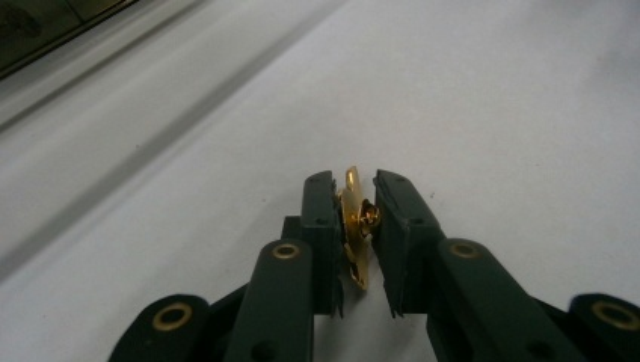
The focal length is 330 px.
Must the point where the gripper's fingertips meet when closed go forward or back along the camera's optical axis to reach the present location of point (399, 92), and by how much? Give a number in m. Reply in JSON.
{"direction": "forward", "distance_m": 0.029}

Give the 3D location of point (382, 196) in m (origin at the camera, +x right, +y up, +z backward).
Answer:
(0.017, -0.004, -0.088)

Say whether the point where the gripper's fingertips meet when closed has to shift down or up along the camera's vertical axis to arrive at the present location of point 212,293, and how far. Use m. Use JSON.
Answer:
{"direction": "down", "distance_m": 0.029}

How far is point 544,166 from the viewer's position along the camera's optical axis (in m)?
0.120

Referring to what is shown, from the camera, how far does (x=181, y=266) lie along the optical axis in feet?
0.363

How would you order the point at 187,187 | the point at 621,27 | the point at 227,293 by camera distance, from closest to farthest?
1. the point at 227,293
2. the point at 187,187
3. the point at 621,27

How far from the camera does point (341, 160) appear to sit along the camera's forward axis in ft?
0.419

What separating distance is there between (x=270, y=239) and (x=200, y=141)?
5.5 centimetres

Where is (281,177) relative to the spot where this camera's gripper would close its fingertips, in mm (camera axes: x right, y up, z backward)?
(-25, 9, -12)

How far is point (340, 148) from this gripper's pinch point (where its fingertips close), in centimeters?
2.7

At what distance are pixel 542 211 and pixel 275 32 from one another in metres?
0.145

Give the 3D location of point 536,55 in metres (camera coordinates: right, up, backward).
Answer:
(0.099, 0.058, -0.149)

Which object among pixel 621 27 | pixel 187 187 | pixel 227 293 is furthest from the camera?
pixel 621 27

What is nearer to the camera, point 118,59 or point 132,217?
point 132,217

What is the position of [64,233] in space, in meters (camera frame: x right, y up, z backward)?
(-0.095, -0.019, -0.120)

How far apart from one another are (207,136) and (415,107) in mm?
89

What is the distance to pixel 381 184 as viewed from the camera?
9.5 centimetres

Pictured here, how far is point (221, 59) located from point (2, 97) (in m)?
0.108

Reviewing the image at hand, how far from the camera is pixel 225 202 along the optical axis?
4.80 inches

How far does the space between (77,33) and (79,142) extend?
0.078m

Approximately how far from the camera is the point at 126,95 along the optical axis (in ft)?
0.506

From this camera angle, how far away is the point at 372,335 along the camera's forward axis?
0.316 ft

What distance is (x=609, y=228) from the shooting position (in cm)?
10.7

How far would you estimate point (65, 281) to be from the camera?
111mm

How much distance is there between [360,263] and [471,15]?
147mm

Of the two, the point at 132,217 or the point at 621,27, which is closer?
the point at 132,217

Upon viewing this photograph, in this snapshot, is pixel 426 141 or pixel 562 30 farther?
pixel 562 30
